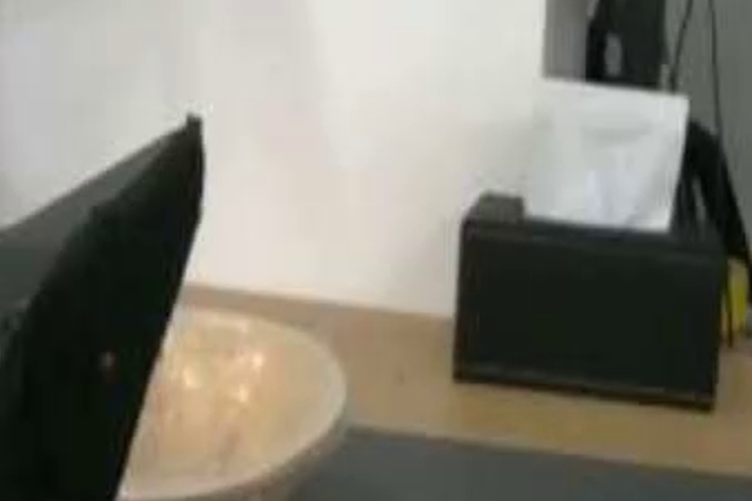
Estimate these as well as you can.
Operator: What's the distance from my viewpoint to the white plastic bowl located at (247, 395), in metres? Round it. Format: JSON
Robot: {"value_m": 0.59}
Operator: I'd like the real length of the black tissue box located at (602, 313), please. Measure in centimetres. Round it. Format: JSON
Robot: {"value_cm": 20}
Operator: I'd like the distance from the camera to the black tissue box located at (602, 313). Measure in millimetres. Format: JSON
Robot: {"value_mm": 795}
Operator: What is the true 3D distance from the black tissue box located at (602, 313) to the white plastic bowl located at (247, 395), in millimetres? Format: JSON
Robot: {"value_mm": 291}
